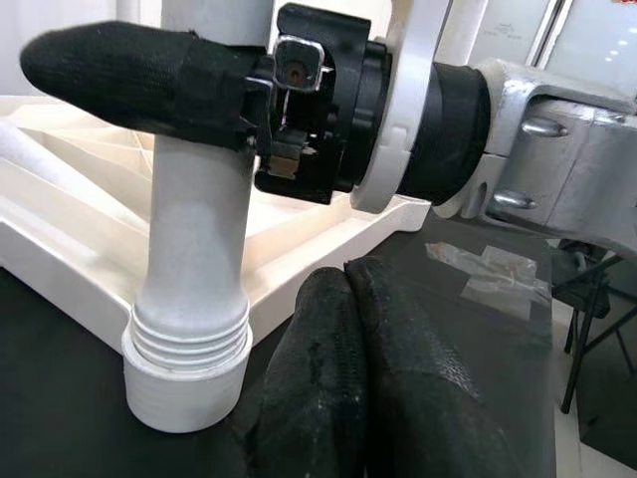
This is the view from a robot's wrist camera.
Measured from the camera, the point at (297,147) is 116 mm away.
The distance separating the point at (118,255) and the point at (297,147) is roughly 165 mm.
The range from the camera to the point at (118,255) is 234 mm.
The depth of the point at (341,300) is 76 mm.
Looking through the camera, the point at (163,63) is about 108 mm away.
